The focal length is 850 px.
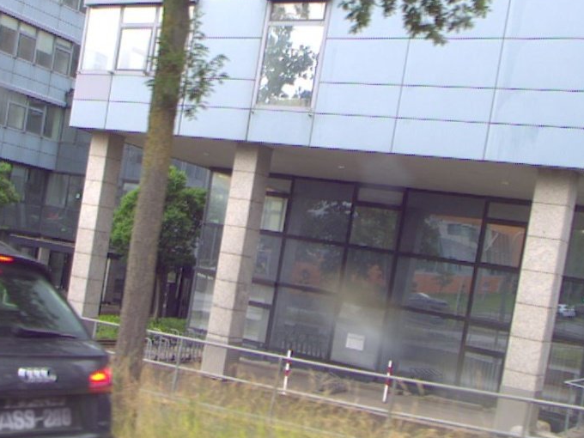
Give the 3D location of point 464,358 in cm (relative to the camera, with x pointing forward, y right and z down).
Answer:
(2413, 484, 380)

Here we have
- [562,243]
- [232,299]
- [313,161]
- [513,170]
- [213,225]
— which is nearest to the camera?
[562,243]

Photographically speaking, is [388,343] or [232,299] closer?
[232,299]

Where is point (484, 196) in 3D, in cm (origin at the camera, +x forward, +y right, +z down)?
(2422, 533, -56)

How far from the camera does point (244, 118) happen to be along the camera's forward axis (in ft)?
68.7

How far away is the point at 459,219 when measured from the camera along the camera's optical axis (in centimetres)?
2464

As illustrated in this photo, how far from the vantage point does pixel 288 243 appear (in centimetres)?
2726

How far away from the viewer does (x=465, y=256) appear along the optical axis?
80.2ft

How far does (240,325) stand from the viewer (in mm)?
21384

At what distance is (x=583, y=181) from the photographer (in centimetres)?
1877

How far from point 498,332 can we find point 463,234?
18.8 ft

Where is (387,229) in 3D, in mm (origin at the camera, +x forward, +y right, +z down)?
(29857, 3299, 390)

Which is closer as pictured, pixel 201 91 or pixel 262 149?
pixel 201 91

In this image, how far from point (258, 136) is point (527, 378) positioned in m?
8.22

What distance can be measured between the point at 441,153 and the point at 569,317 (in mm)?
7194

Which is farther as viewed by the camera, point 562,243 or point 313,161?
point 313,161

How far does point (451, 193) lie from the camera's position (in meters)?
24.8

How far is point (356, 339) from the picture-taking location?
1014 inches

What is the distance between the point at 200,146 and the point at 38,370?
2012cm

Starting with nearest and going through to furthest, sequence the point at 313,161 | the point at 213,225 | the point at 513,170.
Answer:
the point at 513,170 → the point at 313,161 → the point at 213,225

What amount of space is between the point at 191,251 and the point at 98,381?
28.7 metres

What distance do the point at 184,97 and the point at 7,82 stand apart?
3755 cm

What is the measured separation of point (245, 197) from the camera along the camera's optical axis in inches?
841
